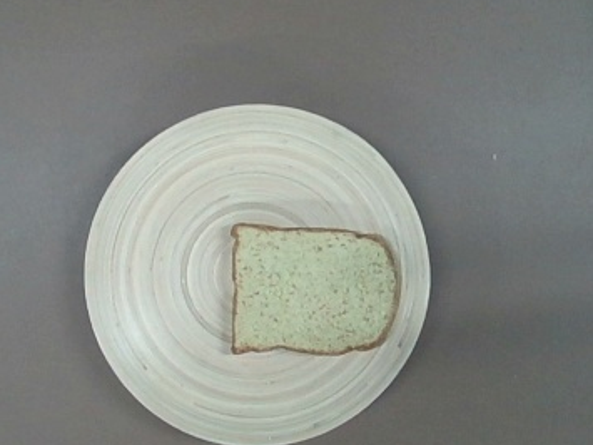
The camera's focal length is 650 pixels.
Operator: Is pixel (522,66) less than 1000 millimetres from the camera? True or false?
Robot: True
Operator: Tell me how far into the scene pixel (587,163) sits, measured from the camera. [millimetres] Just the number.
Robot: 639
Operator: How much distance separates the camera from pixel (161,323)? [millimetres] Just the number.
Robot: 573
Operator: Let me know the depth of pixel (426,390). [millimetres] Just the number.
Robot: 626
